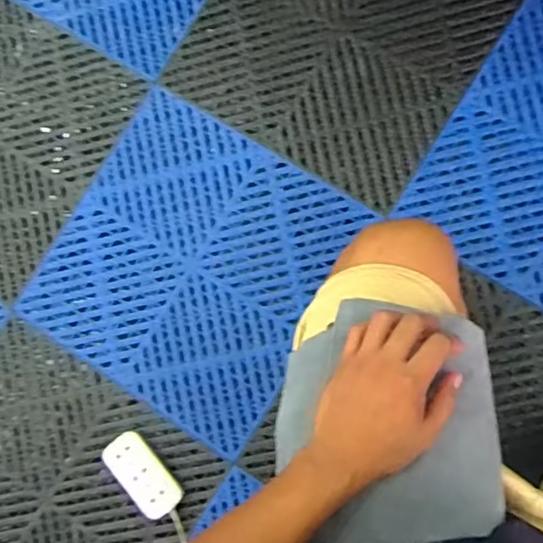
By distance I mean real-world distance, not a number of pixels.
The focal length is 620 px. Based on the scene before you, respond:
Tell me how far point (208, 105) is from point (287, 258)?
25.4cm

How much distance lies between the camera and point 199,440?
862mm

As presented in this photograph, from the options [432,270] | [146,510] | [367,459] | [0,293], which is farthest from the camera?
[0,293]

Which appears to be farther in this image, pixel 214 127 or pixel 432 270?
pixel 214 127

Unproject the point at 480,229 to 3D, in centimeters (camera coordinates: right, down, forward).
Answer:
(28.1, -5.6, 83.8)

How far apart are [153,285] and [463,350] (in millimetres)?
488

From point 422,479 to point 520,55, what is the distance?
614mm

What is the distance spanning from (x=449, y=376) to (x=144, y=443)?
0.486 meters

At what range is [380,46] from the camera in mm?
886

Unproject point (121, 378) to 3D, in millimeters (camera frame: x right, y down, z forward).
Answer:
(-214, 153, 887)

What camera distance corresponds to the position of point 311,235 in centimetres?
87.2

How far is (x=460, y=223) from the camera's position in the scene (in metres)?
0.842

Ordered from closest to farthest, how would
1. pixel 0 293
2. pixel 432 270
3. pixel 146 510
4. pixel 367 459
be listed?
pixel 367 459 → pixel 432 270 → pixel 146 510 → pixel 0 293

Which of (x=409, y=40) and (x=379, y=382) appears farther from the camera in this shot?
(x=409, y=40)

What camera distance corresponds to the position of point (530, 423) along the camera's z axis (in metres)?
0.810

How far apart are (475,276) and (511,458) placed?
0.241 m

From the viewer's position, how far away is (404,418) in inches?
19.20

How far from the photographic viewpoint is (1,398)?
0.916 m

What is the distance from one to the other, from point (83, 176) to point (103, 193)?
44mm

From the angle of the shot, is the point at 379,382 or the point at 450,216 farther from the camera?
the point at 450,216

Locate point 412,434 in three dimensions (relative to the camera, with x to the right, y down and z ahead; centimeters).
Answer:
(11.2, 12.9, 49.3)

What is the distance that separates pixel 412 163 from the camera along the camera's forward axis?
860mm

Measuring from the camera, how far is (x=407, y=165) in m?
0.861
